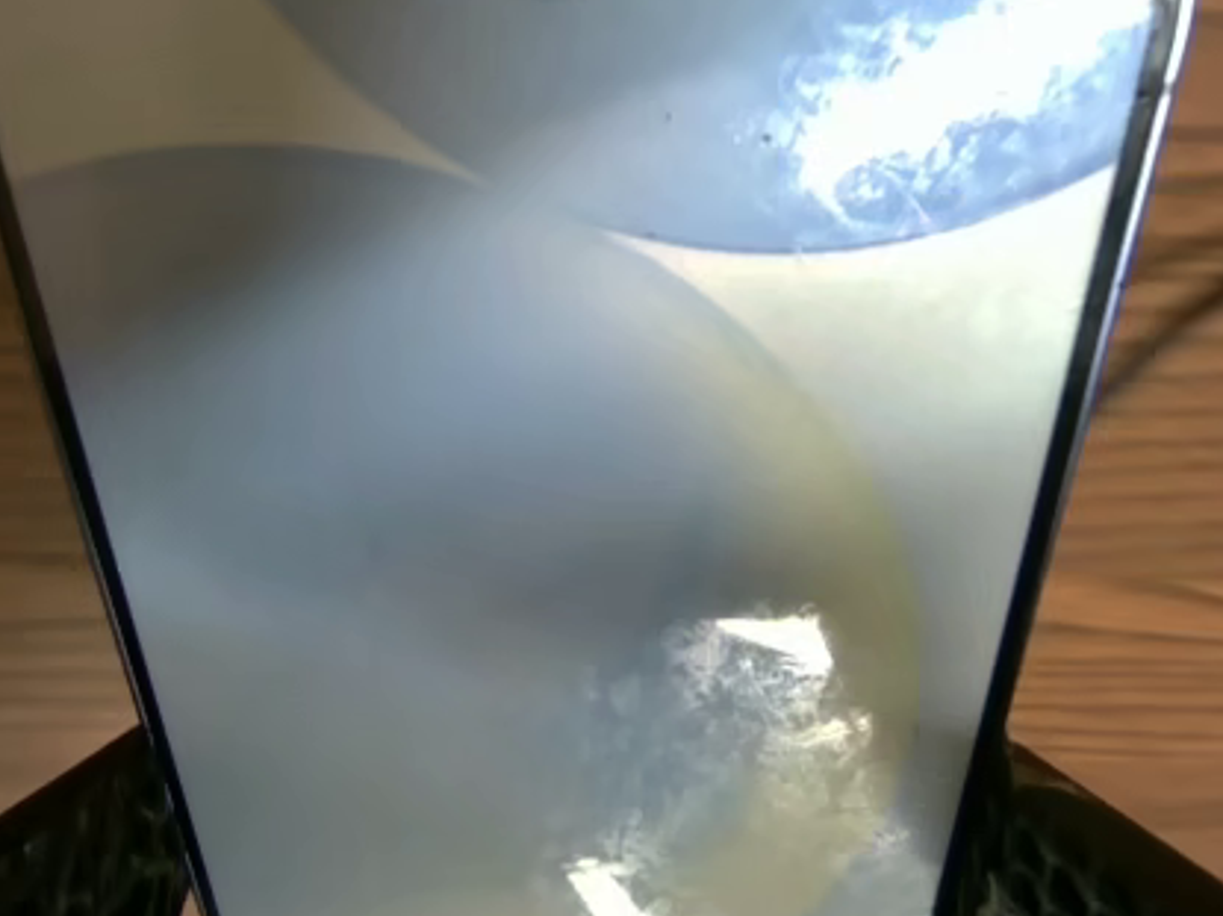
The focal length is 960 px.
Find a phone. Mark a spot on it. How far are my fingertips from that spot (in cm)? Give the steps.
Where the fingertips would meet: at (582, 782), depth ≈ 9.5 cm
Phone: at (567, 231), depth ≈ 6.2 cm
Ahead = object depth - fingertip depth = 6.2 - 9.5 = -3.3 cm
Right of the fingertips ≈ -0.1 cm
Down from the fingertips ≈ -4.7 cm
Distance = sqrt(ahead^2 + right^2 + down^2) = sqrt((-3.3)^2 + (-0.1)^2 + (-4.7)^2) = 5.7 cm
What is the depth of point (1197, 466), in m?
0.204
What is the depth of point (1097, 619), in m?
0.218
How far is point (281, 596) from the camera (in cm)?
7.5
